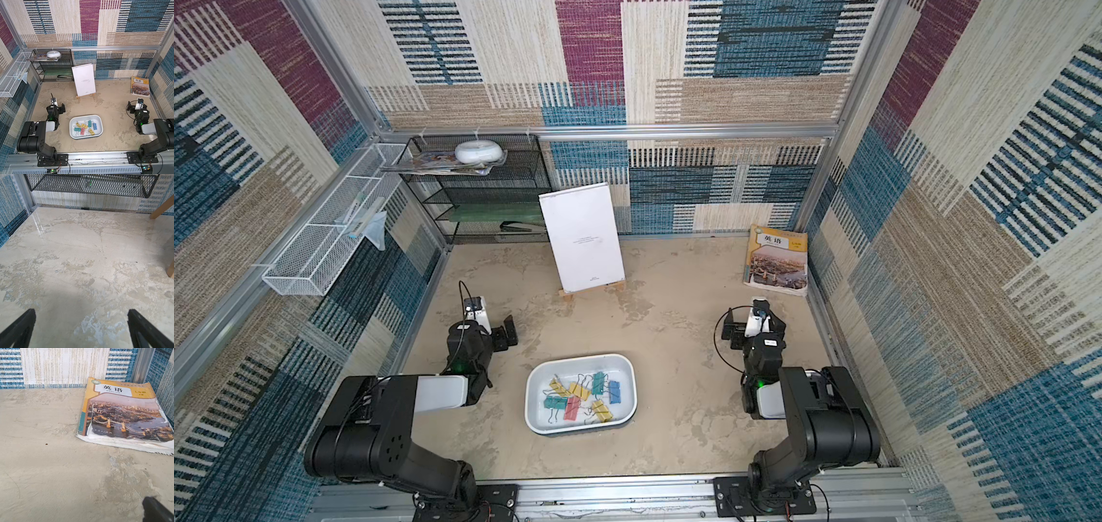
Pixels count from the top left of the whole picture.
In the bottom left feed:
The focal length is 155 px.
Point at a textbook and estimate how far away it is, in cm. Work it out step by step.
Location: (125, 415)
Endpoints: (82, 407), (168, 421)
Apparent size = √((168 - 82)² + (421 - 407)²) = 87 px
Actual size ≈ 18.4 cm
Distance from the camera = focal length · actual size / apparent size = 155 · 18.4 / 87 = 32.8 cm
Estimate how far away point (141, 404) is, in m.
0.385
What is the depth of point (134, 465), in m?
0.259
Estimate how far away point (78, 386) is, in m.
0.506
